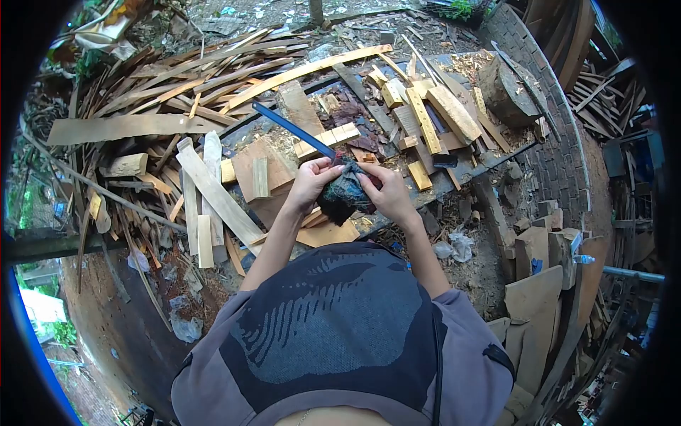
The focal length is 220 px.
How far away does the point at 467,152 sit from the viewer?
81.3 centimetres

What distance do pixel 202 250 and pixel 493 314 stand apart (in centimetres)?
223.9

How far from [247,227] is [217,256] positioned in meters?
0.18

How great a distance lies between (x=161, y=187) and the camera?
1168 mm

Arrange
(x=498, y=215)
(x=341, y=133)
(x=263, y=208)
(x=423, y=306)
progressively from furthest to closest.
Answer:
(x=498, y=215) > (x=263, y=208) > (x=341, y=133) > (x=423, y=306)

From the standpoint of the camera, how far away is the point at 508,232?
1.40m

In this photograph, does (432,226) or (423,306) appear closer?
(423,306)

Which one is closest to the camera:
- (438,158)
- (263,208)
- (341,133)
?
(341,133)

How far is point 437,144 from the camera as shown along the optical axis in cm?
74.4

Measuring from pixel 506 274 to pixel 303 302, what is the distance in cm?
195.6

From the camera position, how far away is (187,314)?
4.326 ft

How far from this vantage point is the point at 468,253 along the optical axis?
4.575ft

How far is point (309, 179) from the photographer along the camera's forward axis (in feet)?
1.18

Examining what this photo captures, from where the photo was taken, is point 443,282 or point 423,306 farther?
point 443,282

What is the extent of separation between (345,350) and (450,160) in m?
0.80

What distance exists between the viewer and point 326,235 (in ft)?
2.53

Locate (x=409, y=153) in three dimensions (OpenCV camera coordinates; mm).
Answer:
(285, -258, 817)

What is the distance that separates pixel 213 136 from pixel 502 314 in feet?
8.31

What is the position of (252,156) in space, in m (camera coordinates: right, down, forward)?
(-0.273, -0.194, 0.636)

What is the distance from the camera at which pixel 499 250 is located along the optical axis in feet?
4.63

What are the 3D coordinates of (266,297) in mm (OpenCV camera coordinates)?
(-88, 97, 245)

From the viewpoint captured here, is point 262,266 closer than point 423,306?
No

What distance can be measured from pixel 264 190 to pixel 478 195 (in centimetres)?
153.8
